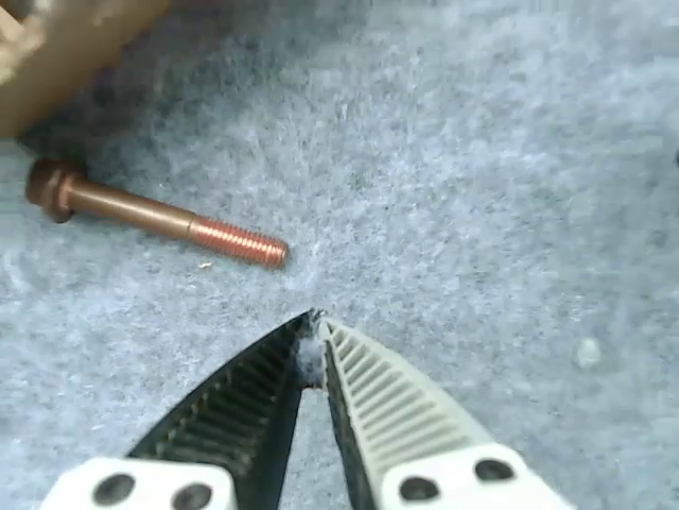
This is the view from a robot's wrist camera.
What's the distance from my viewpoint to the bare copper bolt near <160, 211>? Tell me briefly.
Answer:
The depth is 145 mm.
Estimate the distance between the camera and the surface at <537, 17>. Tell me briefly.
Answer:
It's roughly 126 mm from the lens.
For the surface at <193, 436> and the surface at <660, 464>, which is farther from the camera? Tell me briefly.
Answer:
The surface at <660, 464>, it's more distant.
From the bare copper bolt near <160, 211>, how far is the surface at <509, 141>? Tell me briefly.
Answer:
Looks like 105 mm.
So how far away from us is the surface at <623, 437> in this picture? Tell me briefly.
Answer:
Maybe 177 mm.
